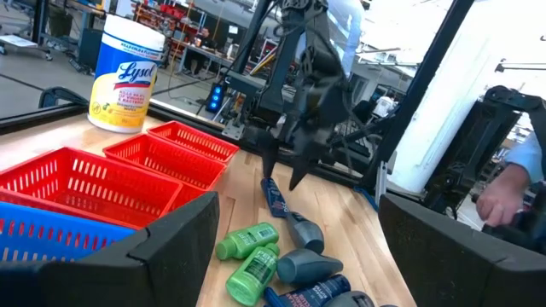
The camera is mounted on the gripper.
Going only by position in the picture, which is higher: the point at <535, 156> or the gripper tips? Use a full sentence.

In the picture, the point at <535, 156> appears higher than the gripper tips.

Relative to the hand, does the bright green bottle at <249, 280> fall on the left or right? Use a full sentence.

The bright green bottle at <249, 280> lies to the gripper's left.

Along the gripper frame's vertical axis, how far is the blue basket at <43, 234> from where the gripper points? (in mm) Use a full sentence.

The up/down move of the end effector in its own frame that lines it up with the blue basket at <43, 234> is 87 mm down.

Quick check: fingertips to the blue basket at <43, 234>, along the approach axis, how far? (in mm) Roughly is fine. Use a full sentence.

Depth-wise, along the approach, the blue basket lies in front of the fingers by 97 mm.

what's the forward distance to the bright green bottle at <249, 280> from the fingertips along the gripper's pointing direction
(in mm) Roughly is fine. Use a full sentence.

Moving straight along its axis, the tool tip reaches the level of the bright green bottle at <249, 280> after 118 mm.

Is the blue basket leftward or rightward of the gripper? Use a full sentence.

Horizontally, the blue basket is offset from the gripper to the left.

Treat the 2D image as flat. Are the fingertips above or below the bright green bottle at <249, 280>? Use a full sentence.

In the 2D image, the fingertips are above the bright green bottle at <249, 280>.

